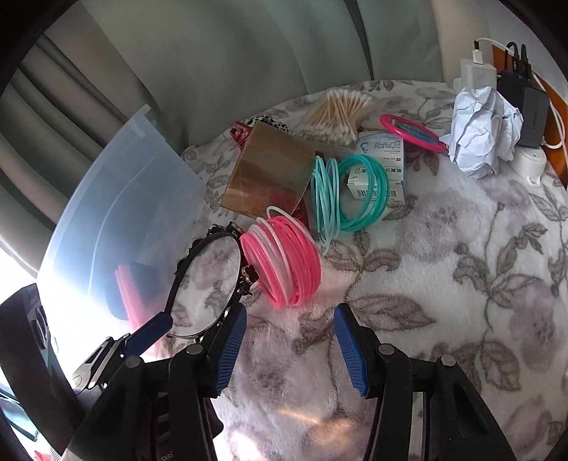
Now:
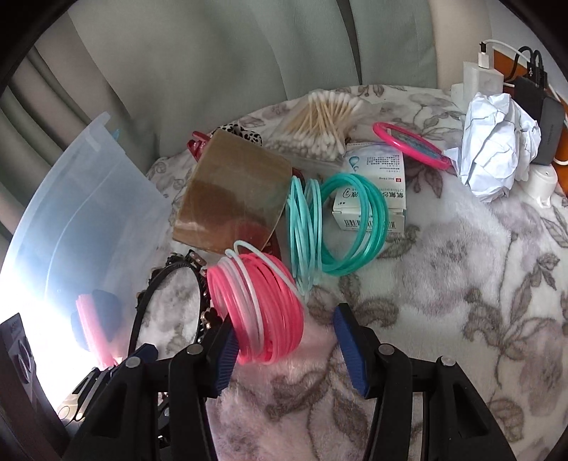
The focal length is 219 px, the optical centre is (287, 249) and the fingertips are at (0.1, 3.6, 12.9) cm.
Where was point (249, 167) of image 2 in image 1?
[282, 150]
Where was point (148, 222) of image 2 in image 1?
[184, 202]
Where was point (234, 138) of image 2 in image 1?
[270, 127]
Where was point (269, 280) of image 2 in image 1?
[294, 241]
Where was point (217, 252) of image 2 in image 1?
[256, 215]
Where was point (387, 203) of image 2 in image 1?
[389, 176]
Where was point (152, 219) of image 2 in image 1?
[187, 199]
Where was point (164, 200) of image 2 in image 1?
[199, 182]
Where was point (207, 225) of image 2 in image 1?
[250, 193]
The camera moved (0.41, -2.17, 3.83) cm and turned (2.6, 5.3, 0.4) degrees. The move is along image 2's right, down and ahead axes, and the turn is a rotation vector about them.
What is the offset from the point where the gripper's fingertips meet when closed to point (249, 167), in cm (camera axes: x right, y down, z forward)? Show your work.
Match in image 1: (282, 150)
Lens distortion: too large to triangulate
Depth ≈ 11.2 cm
Right of the camera ≈ -2.1 cm
Down from the camera ≈ -4.5 cm
Offset = (right, down, depth) - fingertips = (-2.1, -4.5, 11.2) - (0.1, 3.6, 12.9) = (-2.2, -8.1, -1.7) cm
Is that point where the fingertips would close? no
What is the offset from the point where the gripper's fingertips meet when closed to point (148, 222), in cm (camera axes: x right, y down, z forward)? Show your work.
Match in image 1: (184, 202)
Lens distortion: too large to triangulate
Depth ≈ 22.1 cm
Right of the camera ≈ -16.6 cm
Down from the camera ≈ -3.2 cm
Offset = (right, down, depth) - fingertips = (-16.6, -3.2, 22.1) - (0.1, 3.6, 12.9) = (-16.7, -6.8, 9.2) cm
Is that point where the fingertips would close? no
